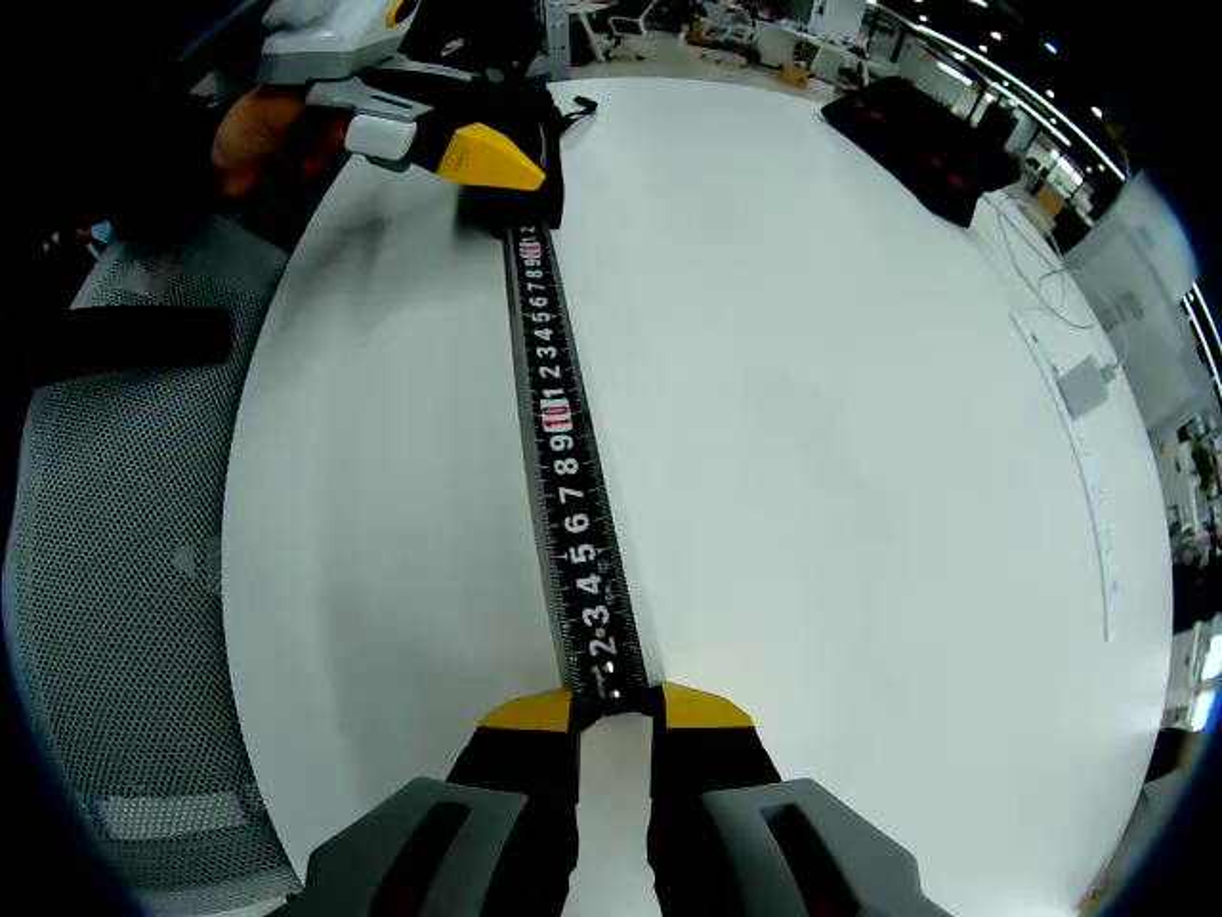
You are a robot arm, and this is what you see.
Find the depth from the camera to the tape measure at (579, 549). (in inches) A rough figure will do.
~5 in
